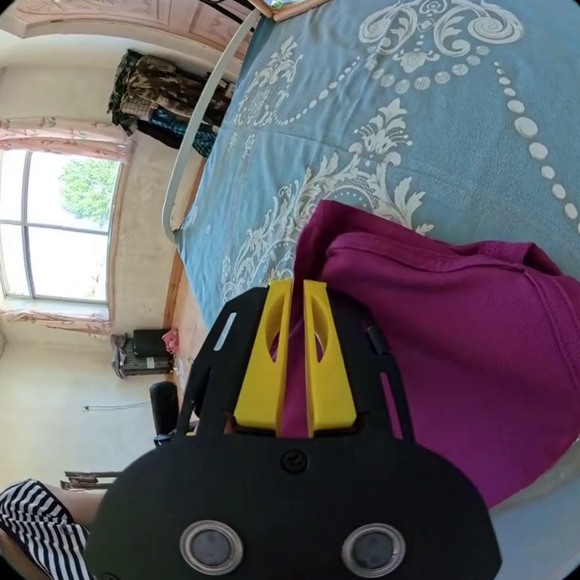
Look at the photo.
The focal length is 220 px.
front-most of pixel column 435, row 138, pixel column 367, row 112 ... pixel column 435, row 138
pixel column 364, row 114-pixel column 140, row 413 closer to camera ... pixel column 364, row 114
pixel column 364, row 114 ↔ pixel column 134, row 354 distance ... 4.2 m
